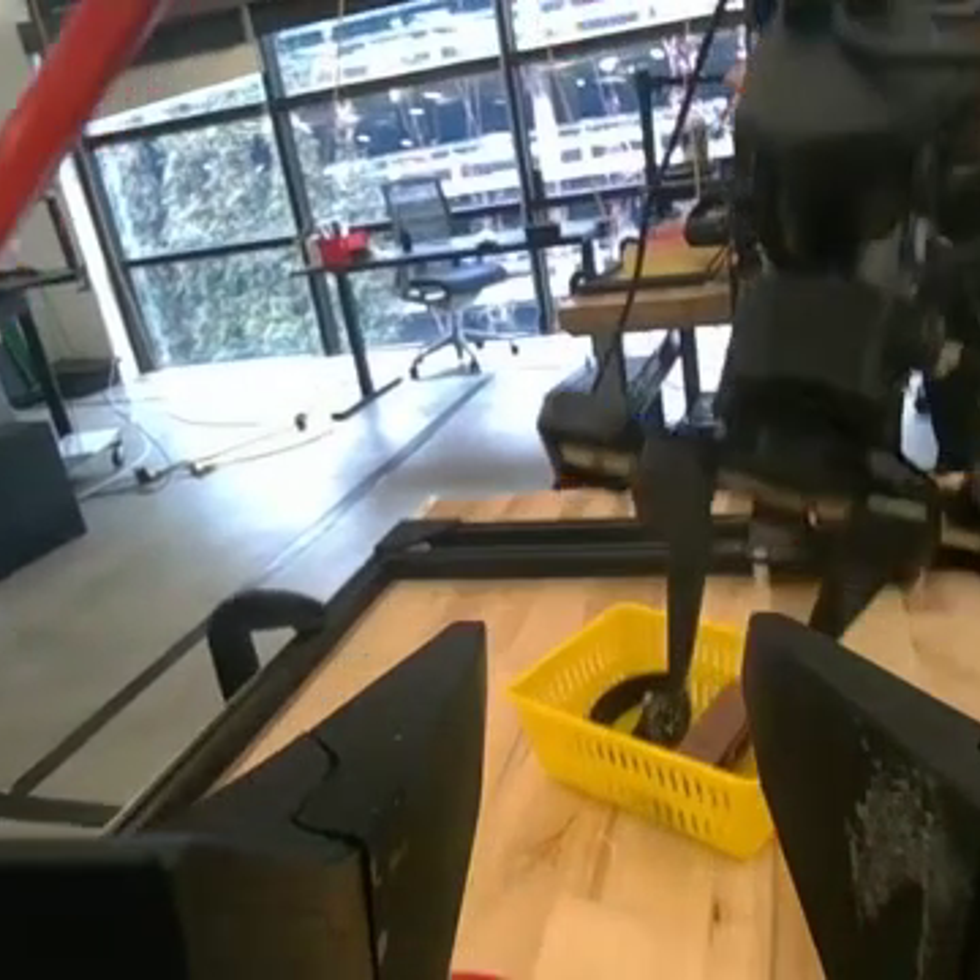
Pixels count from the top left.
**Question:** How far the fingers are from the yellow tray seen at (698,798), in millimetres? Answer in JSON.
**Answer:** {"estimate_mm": 323}

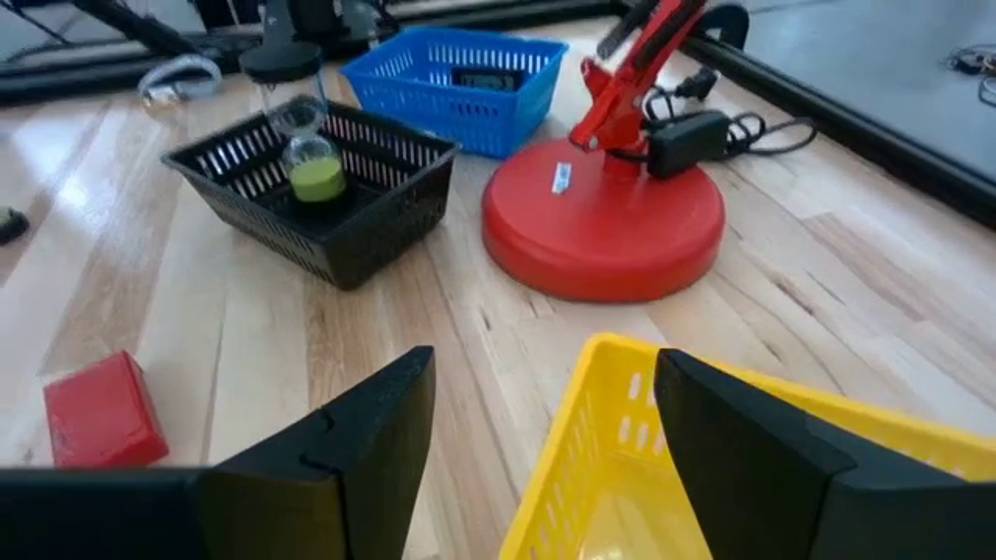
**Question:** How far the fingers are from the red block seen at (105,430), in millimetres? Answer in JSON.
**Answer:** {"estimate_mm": 211}

